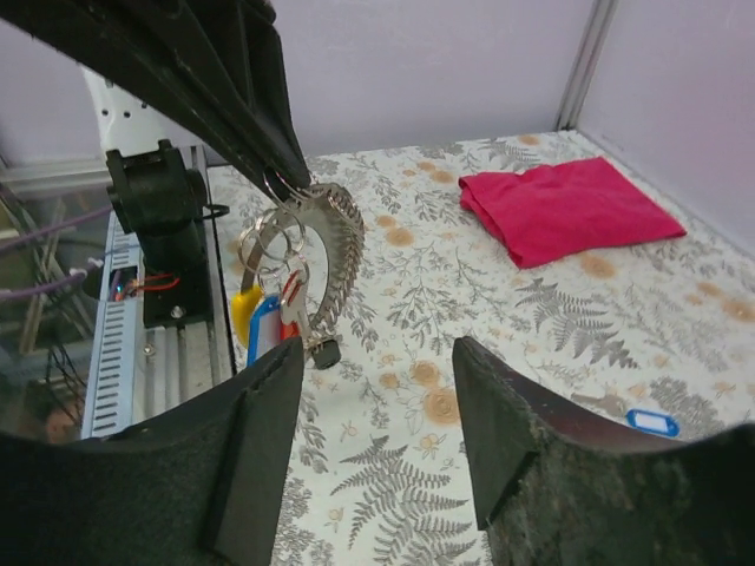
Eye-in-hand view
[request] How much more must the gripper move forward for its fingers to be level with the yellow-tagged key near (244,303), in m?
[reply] 0.046 m
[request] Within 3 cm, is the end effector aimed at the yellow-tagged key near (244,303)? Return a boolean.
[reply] false
